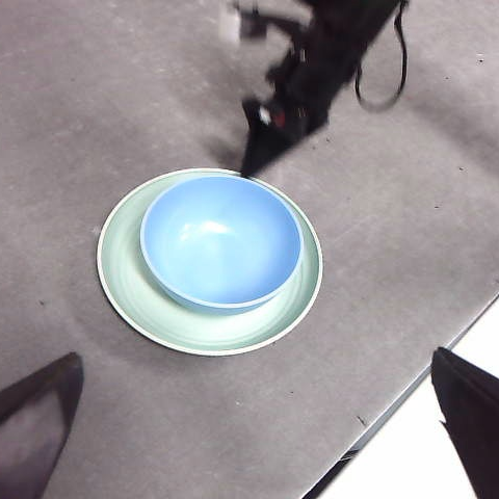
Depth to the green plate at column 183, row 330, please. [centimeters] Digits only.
40.0

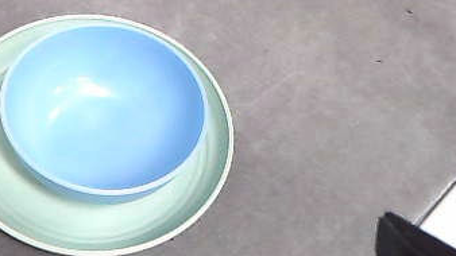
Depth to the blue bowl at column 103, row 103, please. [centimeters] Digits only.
46.2

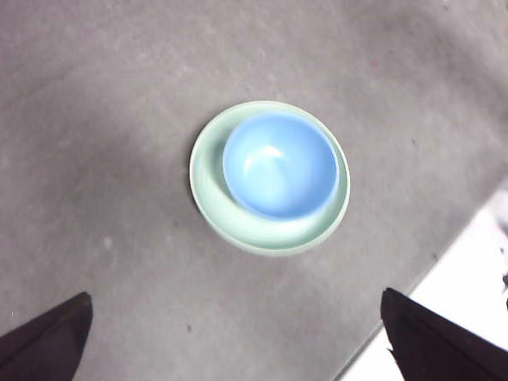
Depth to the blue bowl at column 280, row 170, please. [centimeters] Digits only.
50.4

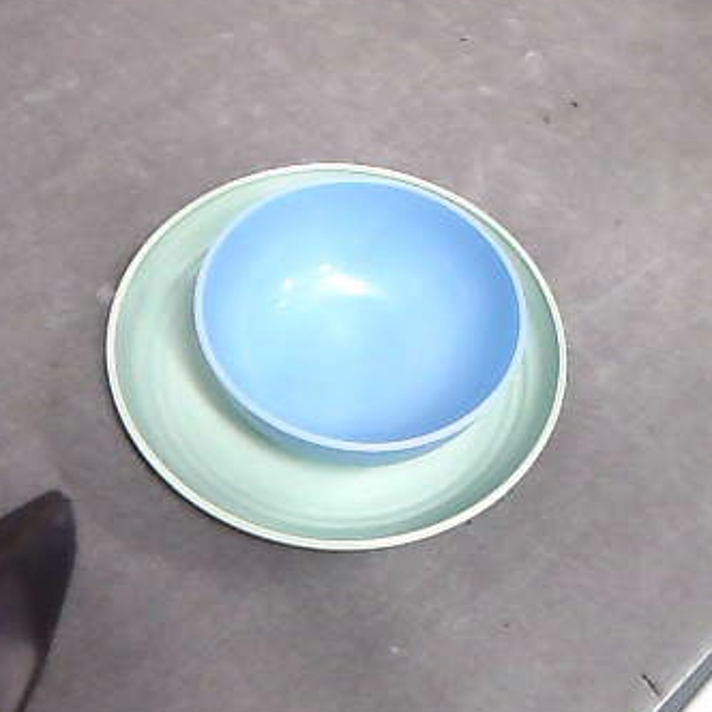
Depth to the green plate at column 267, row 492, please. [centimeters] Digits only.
40.3

